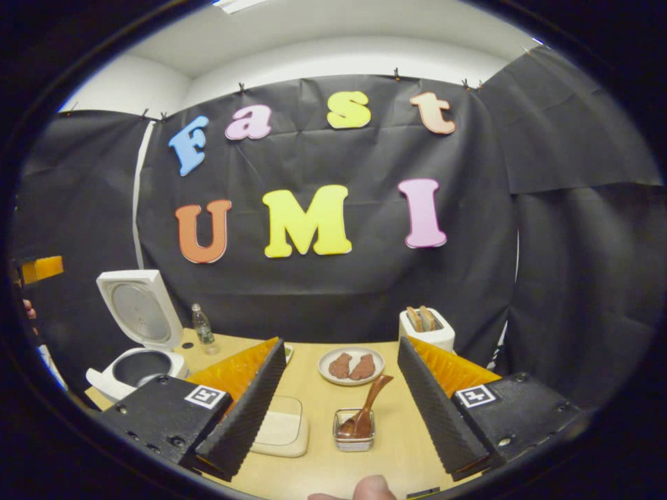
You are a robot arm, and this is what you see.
Could you estimate how far the small bottle located at (203, 326) is from the camera in cm? No need to be exact. Don't use digits.

sixty-five centimetres

Order the wooden spoon located at (372, 402) and the spot at (364, 242) by distance to the camera: which is closest?

the wooden spoon located at (372, 402)

From the camera, how far is the toaster located at (426, 328) in cm? No need to be exact. Don't use digits.

fifty-four centimetres

Please give distance of the plate located at (350, 366) from the small bottle located at (203, 326). (in cm) No need to be exact. Don't use digits.

fifty-three centimetres

What's the 3D distance the toaster located at (426, 328) to the wooden spoon located at (372, 402) in cm? No need to be exact. Don't use digits.

thirty centimetres

Which is the more faraway one, the spot at (504, 244) or the plate located at (350, 366)?

the spot at (504, 244)

